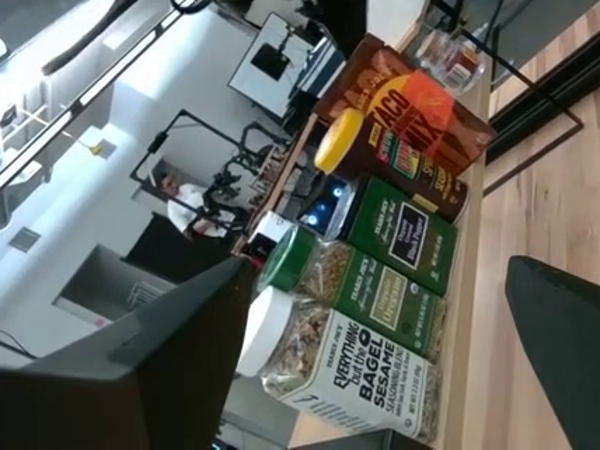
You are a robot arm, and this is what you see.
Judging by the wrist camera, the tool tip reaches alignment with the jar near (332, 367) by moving down.
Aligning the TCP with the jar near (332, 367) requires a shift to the left.
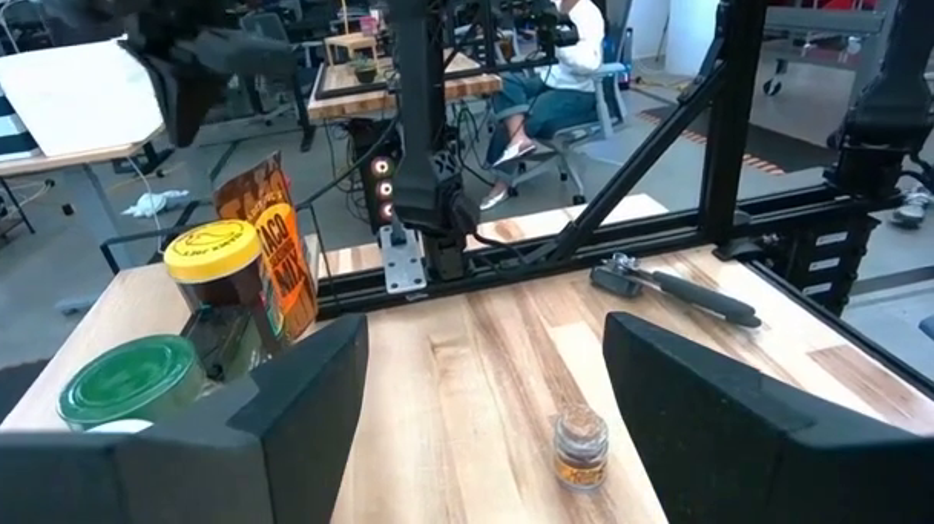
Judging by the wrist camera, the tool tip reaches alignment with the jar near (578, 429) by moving down.
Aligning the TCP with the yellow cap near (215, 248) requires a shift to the left.
